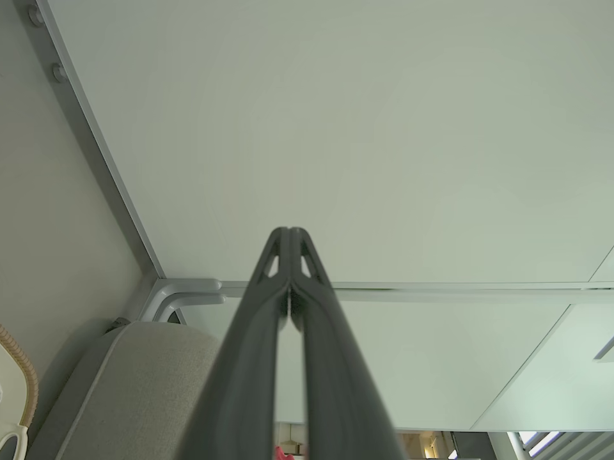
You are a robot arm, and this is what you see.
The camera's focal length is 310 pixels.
<question>Would you say the spot at pixel [213, 222] sits under 70 inches away from the camera?
A) Yes B) No</question>
<answer>A)</answer>
<question>Would you say the spot at pixel [391, 91] sits under 50 inches away from the camera?
A) Yes B) No</question>
<answer>A)</answer>
<question>Would you say the spot at pixel [339, 85] sits under 50 inches away from the camera?
A) Yes B) No</question>
<answer>A)</answer>
<question>Would you say the spot at pixel [29, 349] sits under 9 inches away from the camera?
A) No B) Yes</question>
<answer>A)</answer>
<question>Would you say the spot at pixel [476, 264] sits under 20 inches away from the camera?
A) Yes B) No</question>
<answer>B)</answer>
